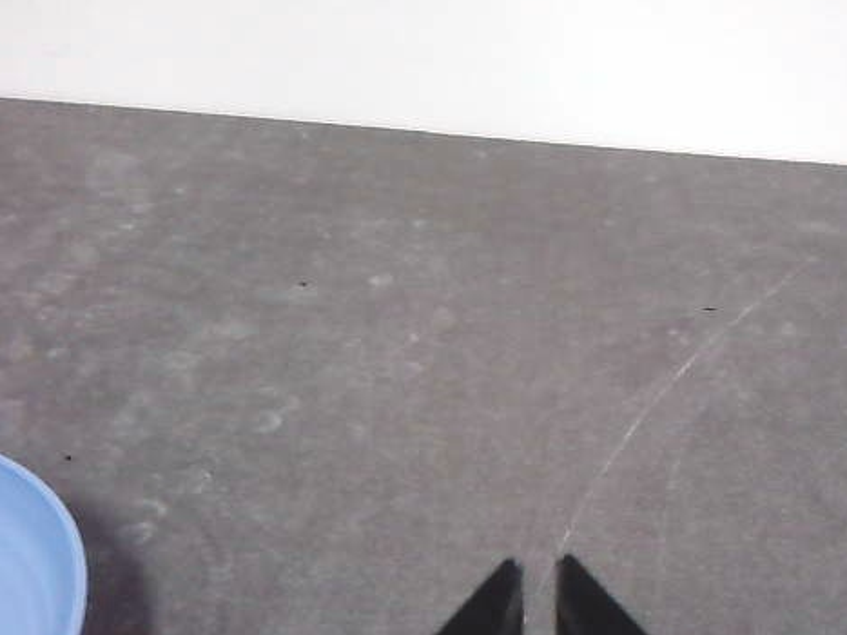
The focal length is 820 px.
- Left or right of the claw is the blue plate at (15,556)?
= left
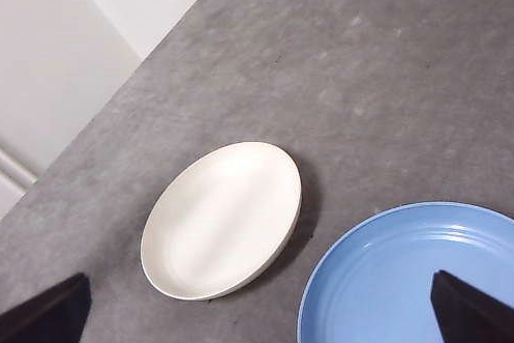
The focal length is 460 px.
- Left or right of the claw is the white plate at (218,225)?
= left
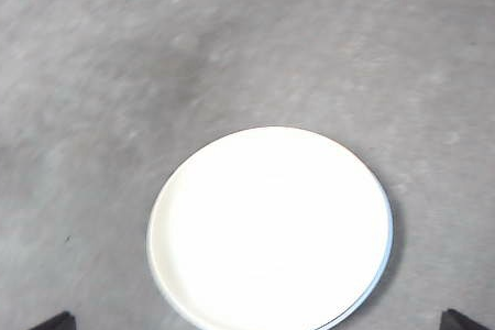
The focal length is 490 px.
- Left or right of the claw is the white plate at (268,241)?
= right
